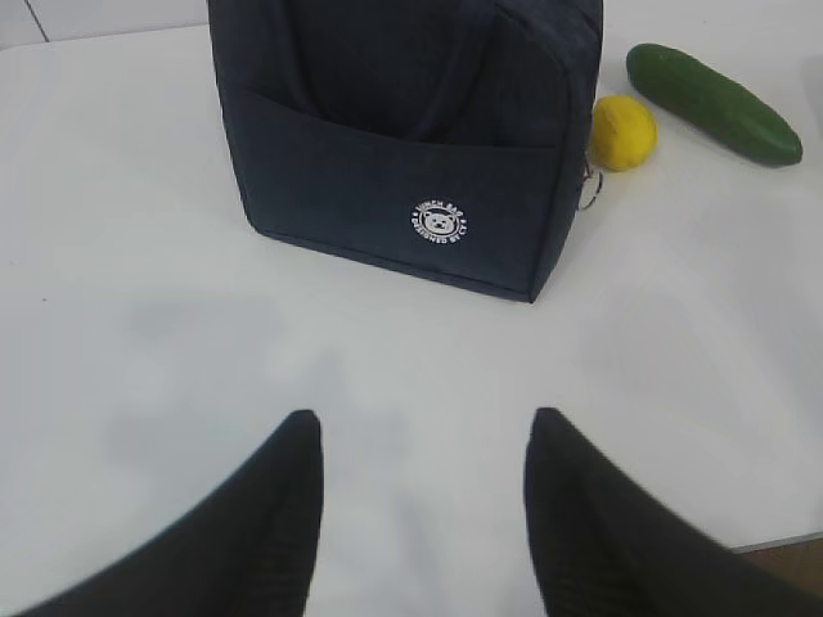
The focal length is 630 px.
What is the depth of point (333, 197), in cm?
40.7
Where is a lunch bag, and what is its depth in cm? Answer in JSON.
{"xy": [399, 129], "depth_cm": 35.2}
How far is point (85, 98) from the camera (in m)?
0.582
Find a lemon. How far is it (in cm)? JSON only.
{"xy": [623, 131], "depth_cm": 48.4}
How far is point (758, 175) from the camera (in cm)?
50.0
